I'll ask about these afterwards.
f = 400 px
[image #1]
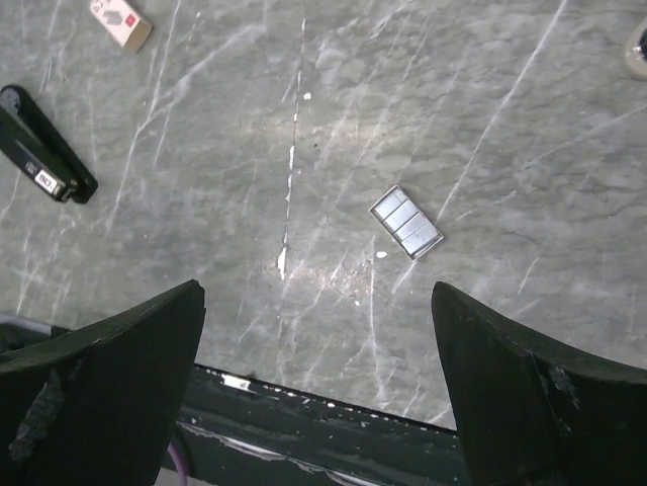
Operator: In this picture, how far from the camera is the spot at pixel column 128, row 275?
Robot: 401 millimeters
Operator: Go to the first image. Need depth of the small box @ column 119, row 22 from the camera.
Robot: 353 millimeters
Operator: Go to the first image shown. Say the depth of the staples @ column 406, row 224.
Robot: 306 millimeters
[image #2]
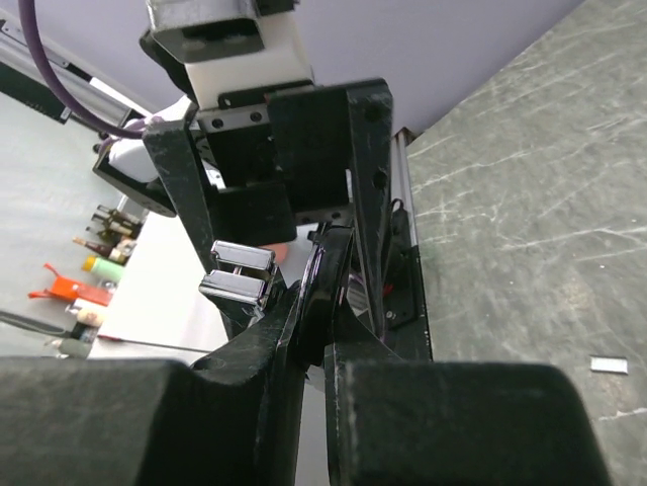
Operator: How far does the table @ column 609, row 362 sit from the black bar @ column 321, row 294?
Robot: 336 millimeters
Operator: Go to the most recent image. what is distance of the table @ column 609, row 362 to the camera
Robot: 328 millimeters
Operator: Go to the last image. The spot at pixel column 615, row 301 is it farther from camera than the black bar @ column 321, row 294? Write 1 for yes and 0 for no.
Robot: 1
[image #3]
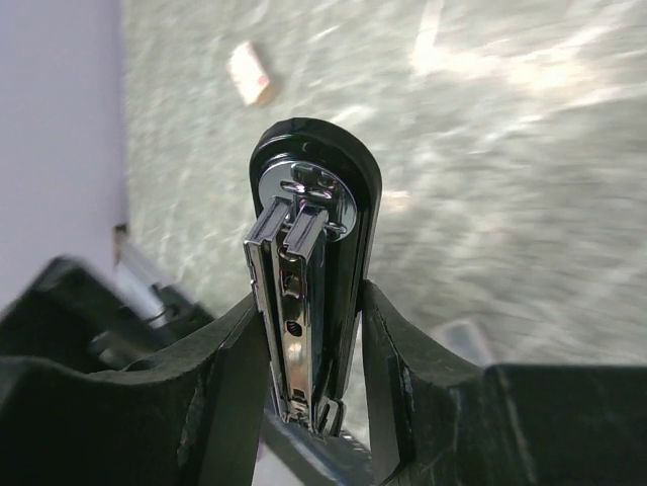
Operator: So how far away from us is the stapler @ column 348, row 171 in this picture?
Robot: 98 millimeters
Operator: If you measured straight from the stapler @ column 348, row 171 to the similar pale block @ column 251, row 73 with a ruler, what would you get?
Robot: 325 millimeters
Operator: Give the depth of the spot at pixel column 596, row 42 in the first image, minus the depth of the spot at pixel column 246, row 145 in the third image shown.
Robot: -168 millimeters
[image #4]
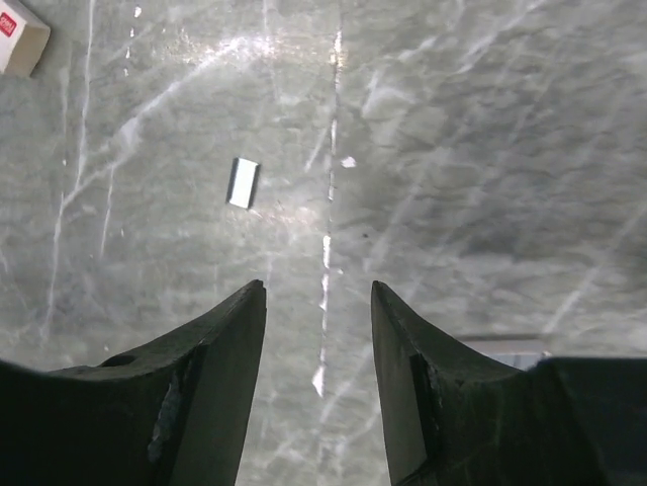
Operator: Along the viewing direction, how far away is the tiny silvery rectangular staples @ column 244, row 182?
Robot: 216 millimeters
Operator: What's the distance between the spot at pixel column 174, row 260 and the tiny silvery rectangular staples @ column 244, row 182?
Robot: 68 millimeters
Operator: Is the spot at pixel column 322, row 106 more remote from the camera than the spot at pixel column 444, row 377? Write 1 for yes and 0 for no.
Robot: 1
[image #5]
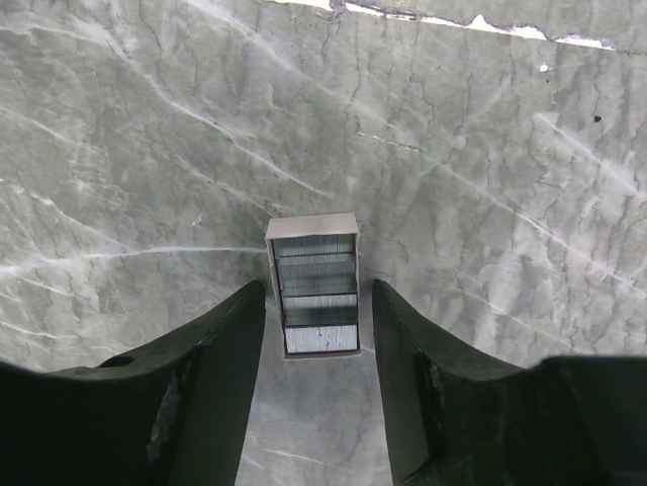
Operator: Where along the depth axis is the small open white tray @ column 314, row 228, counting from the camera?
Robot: 130 millimeters
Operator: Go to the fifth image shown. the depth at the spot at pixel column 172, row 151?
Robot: 127 millimeters
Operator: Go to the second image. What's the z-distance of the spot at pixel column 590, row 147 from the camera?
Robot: 430 millimeters
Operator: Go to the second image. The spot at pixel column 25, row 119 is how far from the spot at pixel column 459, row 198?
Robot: 3119 millimeters
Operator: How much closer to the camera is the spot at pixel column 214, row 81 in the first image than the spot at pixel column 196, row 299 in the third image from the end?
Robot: 229 millimeters
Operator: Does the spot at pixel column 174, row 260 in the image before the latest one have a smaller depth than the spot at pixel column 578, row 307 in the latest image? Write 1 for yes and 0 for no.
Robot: 0
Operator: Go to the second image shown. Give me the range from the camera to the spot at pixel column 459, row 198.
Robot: 559 millimeters
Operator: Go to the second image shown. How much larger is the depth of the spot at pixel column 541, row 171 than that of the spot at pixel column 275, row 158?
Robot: 241 millimeters
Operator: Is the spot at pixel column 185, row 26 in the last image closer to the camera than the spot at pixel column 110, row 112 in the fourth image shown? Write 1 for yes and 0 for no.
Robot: 1
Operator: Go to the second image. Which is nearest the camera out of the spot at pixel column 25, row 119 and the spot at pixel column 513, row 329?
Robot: the spot at pixel column 513, row 329
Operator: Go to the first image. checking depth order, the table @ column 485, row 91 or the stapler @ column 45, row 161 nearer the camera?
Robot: the table
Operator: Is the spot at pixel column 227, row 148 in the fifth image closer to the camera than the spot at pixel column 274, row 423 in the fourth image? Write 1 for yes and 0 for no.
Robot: 1
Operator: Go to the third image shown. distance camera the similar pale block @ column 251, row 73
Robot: 379 millimeters
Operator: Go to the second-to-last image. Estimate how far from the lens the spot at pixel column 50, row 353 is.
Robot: 280 millimeters
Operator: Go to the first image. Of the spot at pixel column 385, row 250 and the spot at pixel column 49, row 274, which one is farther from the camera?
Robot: the spot at pixel column 49, row 274
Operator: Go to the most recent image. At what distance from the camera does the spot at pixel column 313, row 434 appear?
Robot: 189 millimeters
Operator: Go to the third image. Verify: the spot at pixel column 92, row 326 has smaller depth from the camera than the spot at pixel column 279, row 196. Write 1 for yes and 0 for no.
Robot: 0
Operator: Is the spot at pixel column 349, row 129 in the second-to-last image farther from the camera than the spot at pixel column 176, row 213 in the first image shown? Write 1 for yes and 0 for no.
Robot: 0
